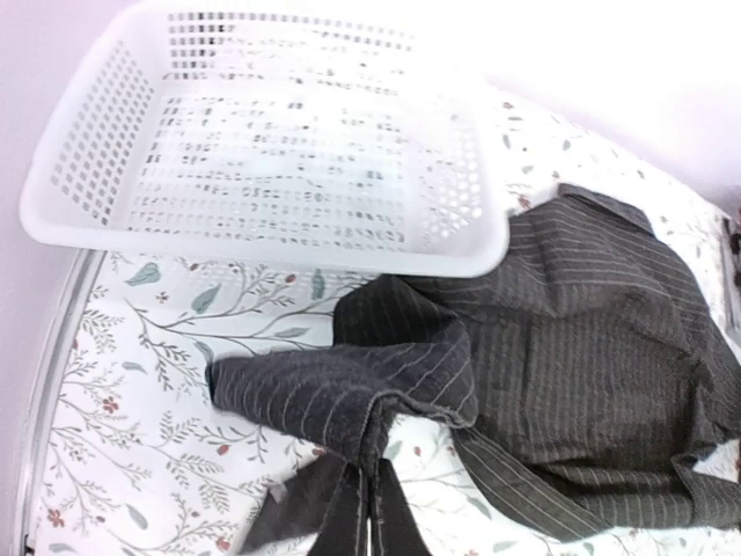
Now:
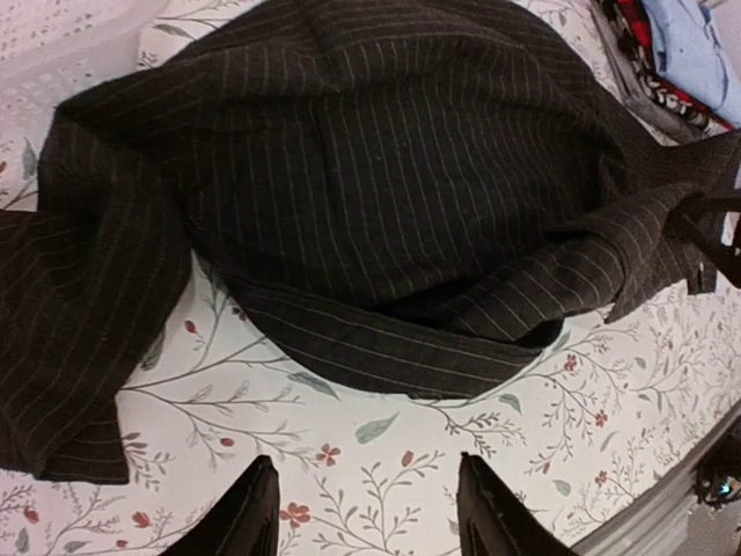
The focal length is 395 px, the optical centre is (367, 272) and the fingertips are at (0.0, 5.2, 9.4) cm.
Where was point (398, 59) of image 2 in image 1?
[592, 298]
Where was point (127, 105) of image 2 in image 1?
[434, 288]
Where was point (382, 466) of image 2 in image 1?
out of view
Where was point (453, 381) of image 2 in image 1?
[560, 530]
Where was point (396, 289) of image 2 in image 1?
[548, 456]
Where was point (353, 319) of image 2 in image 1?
[524, 476]
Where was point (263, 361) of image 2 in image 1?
[456, 485]
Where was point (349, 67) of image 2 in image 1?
[564, 300]
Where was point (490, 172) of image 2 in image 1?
[621, 387]
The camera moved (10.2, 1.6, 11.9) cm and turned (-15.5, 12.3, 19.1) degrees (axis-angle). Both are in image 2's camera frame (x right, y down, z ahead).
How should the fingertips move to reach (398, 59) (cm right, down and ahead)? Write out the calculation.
In image 1: (592, 298)
Lens distortion: too large to triangulate
Estimated depth ~ 24.1 cm
Right of the camera ~ 2.2 cm
Down from the camera ~ -14.5 cm
Offset = (right, down, depth) - fingertips = (2.2, -14.5, 24.1) - (0.0, 5.2, 9.4) = (2.2, -19.7, 14.7) cm
Between the fingers? no
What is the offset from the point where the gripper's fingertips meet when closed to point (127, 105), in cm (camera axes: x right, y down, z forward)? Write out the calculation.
In image 1: (434, 288)
Lens distortion: too large to triangulate
Estimated depth ~ 16.9 cm
Right of the camera ~ -12.6 cm
Down from the camera ~ -8.8 cm
Offset = (right, down, depth) - fingertips = (-12.6, -8.8, 16.9) - (0.0, 5.2, 9.4) = (-12.6, -14.0, 7.5) cm
Between the fingers? no
